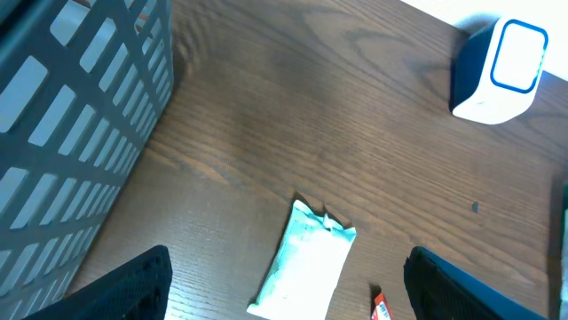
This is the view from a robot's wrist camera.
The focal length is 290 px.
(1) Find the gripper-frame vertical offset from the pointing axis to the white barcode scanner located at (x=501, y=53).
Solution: 34 millimetres up
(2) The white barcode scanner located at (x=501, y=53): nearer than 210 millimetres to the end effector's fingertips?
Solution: No
